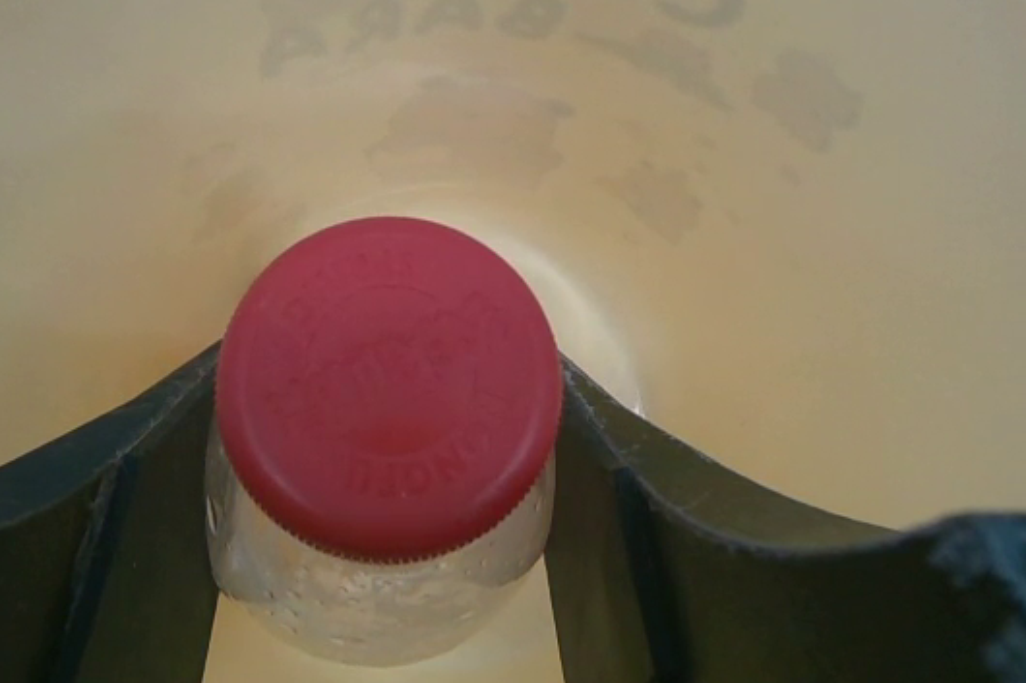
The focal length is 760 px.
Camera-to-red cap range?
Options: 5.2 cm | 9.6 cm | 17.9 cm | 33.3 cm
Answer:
9.6 cm
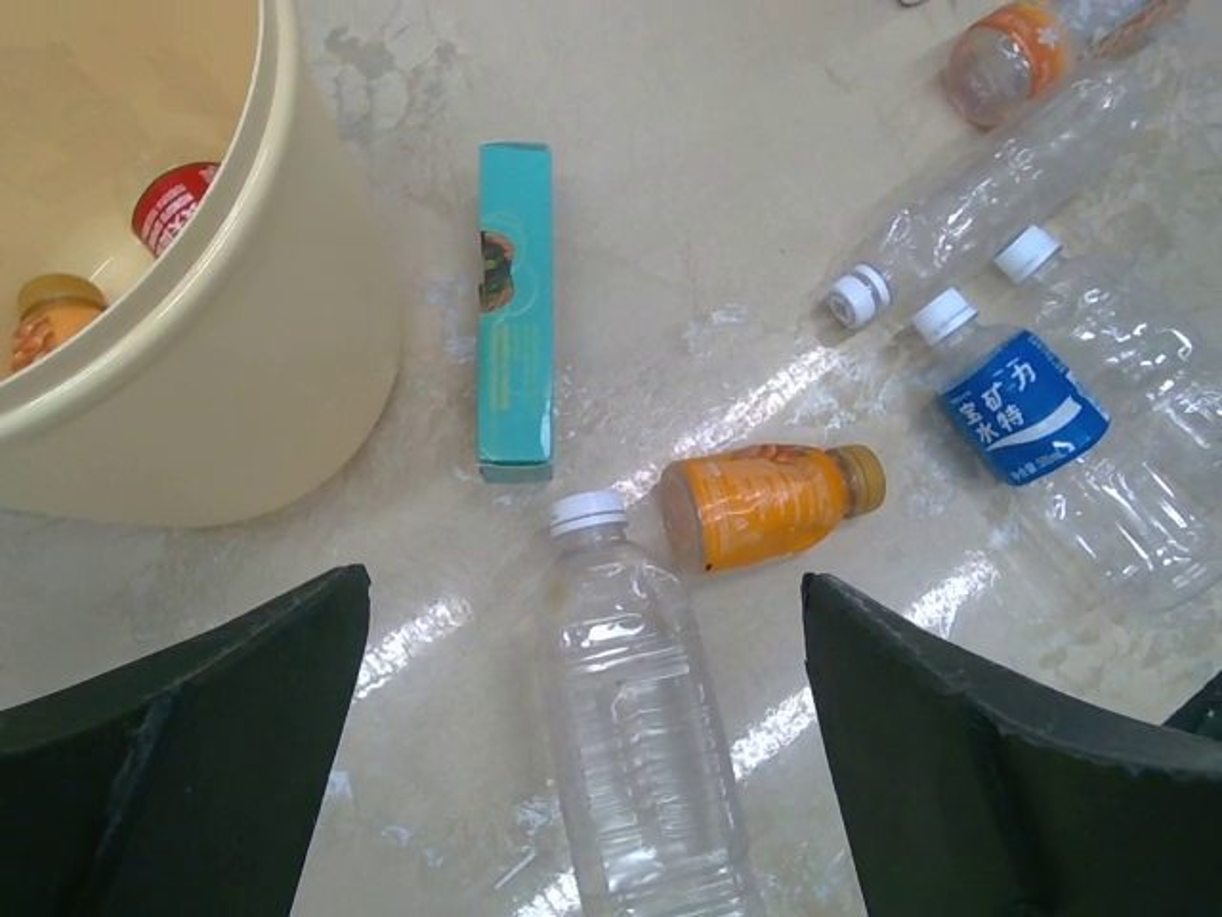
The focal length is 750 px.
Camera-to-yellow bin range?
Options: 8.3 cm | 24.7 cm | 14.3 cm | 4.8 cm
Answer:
24.7 cm
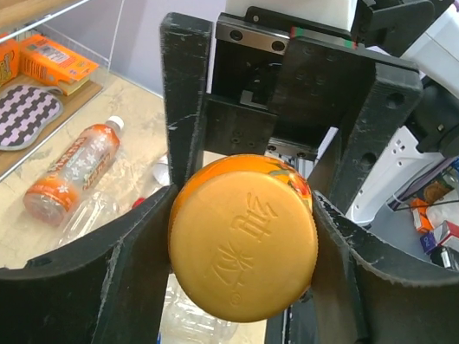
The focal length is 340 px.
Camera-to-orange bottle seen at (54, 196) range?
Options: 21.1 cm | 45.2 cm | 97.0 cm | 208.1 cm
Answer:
45.2 cm
